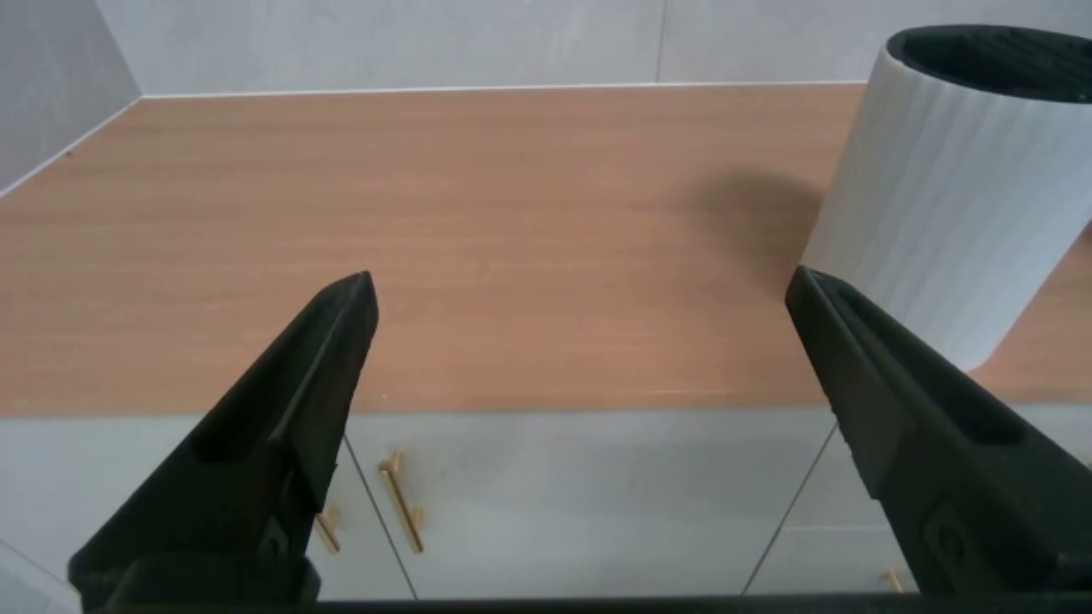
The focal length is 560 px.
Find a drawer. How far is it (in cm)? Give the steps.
Pixel: (611, 503)
Edges: (377, 507), (790, 500)
Apparent span = √((790 − 377)² + (507 − 500)²) = 413 px
Real span ≈ 39.5 cm
Depth = focal length × real span ÷ apparent span = 560 × 39.5 ÷ 413 = 53.6 cm
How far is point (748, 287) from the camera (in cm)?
48.1
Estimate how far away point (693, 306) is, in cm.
46.3
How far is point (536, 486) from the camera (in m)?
0.50
